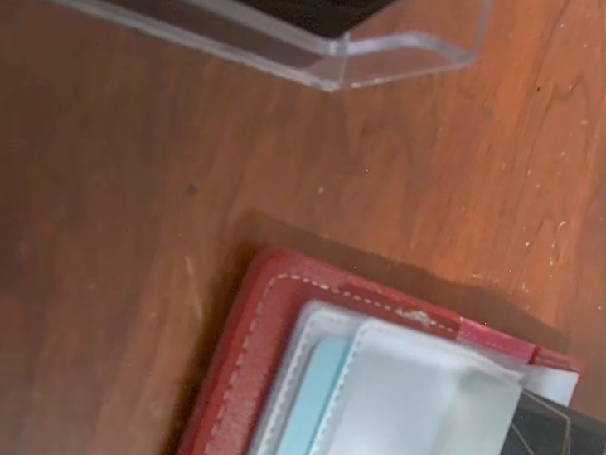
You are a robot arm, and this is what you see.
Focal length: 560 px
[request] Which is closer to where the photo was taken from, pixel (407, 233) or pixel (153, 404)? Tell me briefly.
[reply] Pixel (153, 404), I think.
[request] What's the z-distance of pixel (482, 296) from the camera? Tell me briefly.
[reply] 0.157m, roughly.
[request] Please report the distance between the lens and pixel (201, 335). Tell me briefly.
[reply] 0.102m, roughly.
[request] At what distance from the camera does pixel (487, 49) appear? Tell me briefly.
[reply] That's 0.139m.
